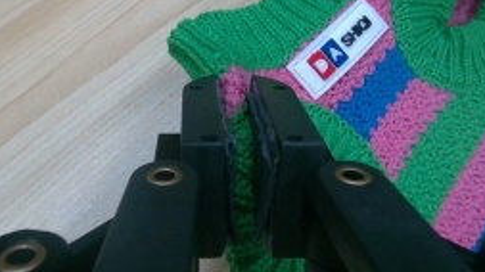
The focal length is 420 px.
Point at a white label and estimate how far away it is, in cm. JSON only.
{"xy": [344, 41], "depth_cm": 13.0}
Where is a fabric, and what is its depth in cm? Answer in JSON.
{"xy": [468, 106], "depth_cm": 13.6}
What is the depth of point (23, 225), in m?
0.132
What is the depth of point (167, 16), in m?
0.176
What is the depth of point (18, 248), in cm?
6.1
